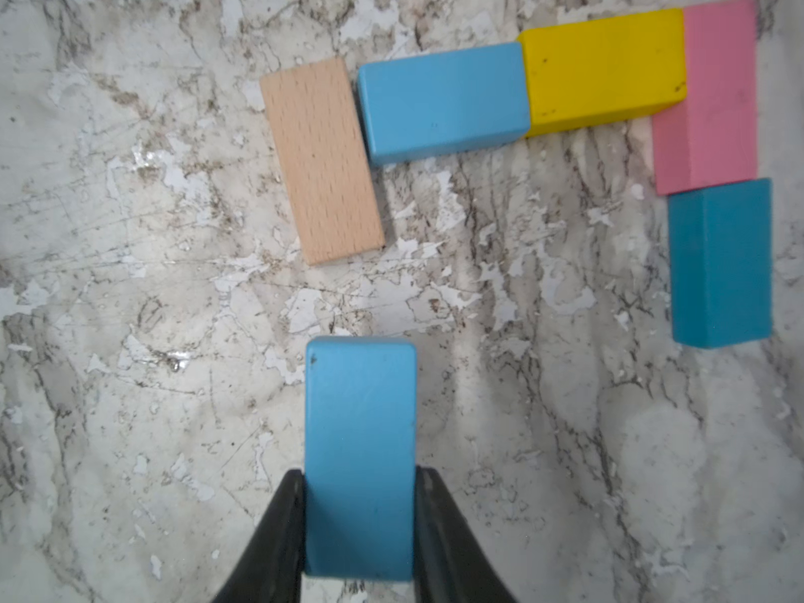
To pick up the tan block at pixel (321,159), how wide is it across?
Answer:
roughly 2.9 cm
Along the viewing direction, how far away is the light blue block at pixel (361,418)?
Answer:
8.5 cm from the camera.
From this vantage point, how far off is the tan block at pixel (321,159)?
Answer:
About 11.4 cm.
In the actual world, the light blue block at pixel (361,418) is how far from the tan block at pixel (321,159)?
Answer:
Looks like 7.8 cm.
